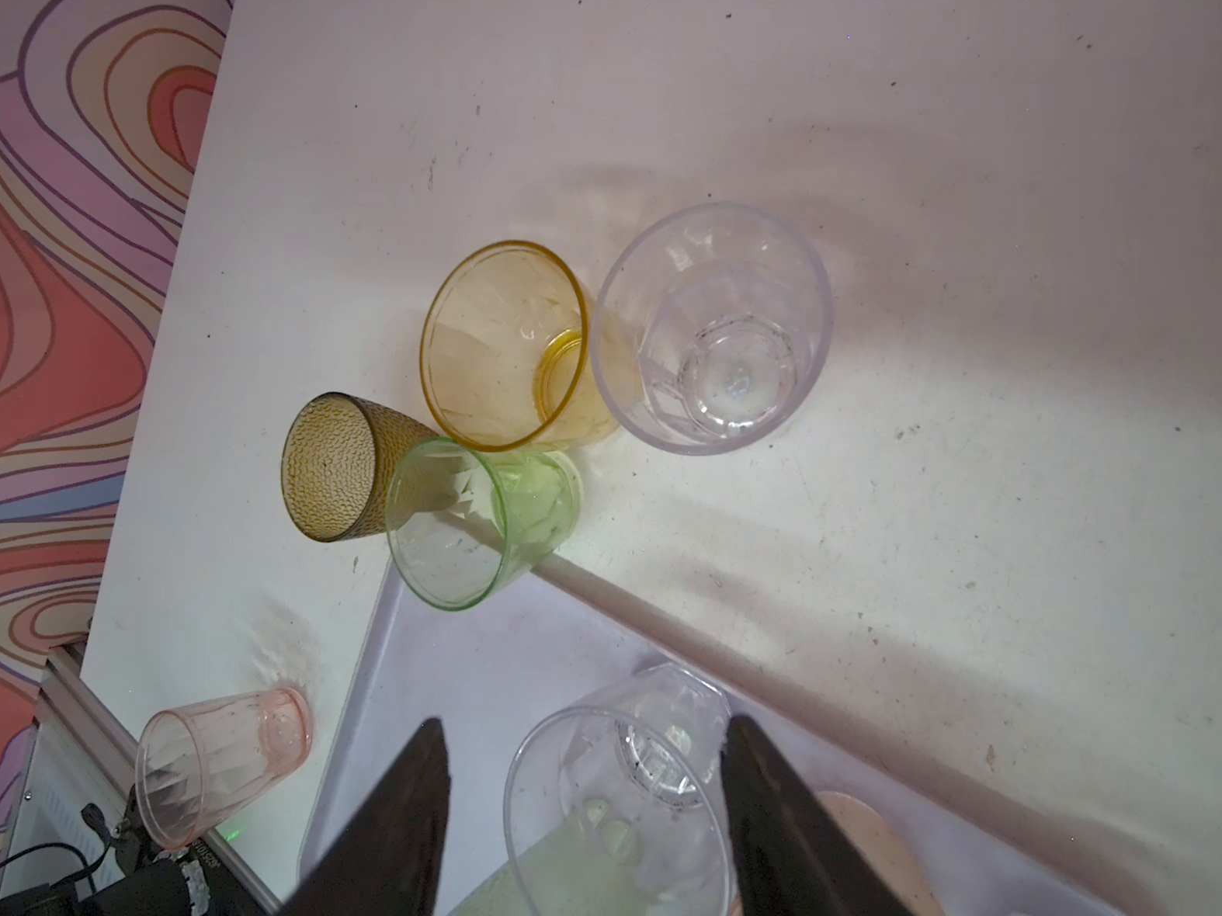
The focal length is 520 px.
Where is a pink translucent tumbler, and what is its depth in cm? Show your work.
Location: (216, 749)
Endpoints: (186, 706), (250, 802)
Size in pixels = sqrt((250 - 186)^2 + (802 - 706)^2) = 115 px
Actual size ≈ 7.2 cm
Distance = focal length * actual size / size in pixels = 520 * 7.2 / 115 = 32.6 cm
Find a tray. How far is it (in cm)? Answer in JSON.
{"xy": [491, 665], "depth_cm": 30.9}
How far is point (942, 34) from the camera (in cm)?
24.1
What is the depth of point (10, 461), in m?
0.48
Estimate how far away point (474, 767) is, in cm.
30.7
